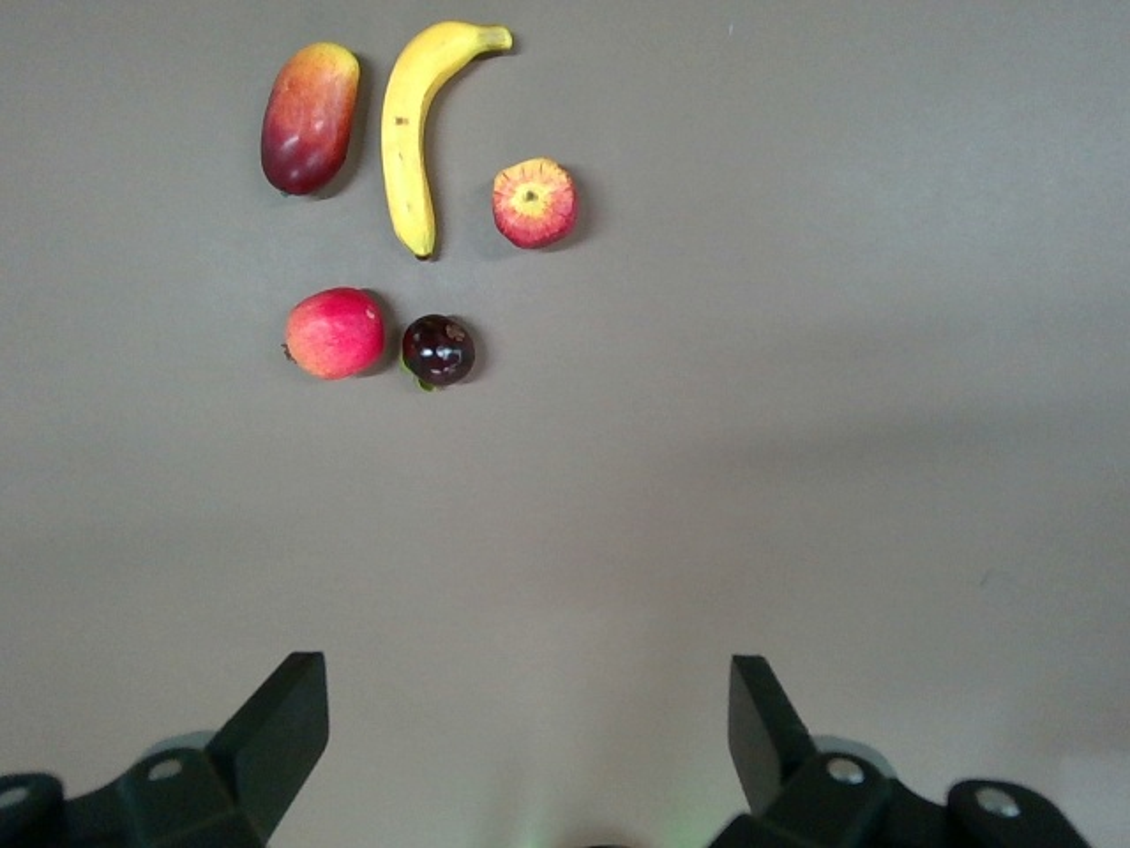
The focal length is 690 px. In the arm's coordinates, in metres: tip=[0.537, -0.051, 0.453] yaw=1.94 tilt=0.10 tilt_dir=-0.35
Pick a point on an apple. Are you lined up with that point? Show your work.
Apple: pixel (532, 202)
Spot straight below the gripper: (593, 417)
Error right in the image ≈ -0.042 m
Error up in the image ≈ 0.176 m
Image right, in the arm's axes = (cos(yaw), sin(yaw)) = (cos(1.94), sin(1.94)) = (-0.361, 0.933)
Image up, in the arm's axes = (-sin(yaw), cos(yaw)) = (-0.933, -0.361)
Move = error right · image right + error up · image up = -0.042 · (-0.361, 0.933) + 0.176 · (-0.933, -0.361) = (-0.149, -0.103) m
Goal = tip + move = (0.537, -0.051) + (-0.149, -0.103) = (0.388, -0.154) m
Length of the move = √((-0.149)² + (-0.103)²) = 0.181 m
Lined up (within 0.02 m)? 0.181 ≥ 0.02, so no
